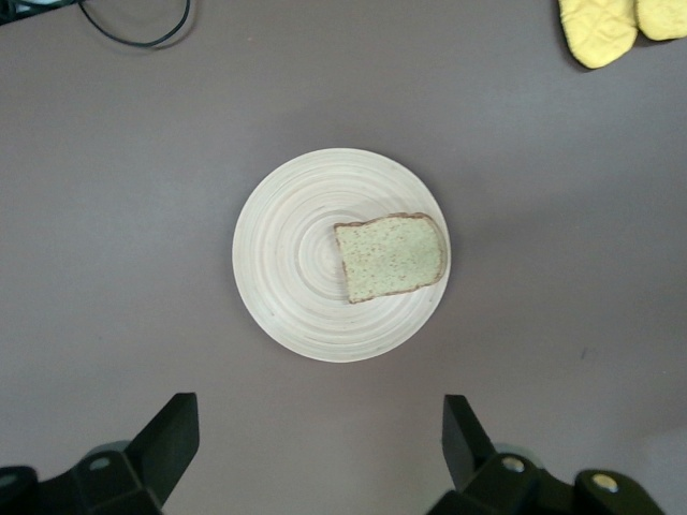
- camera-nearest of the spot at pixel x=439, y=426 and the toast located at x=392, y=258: The toast located at x=392, y=258.
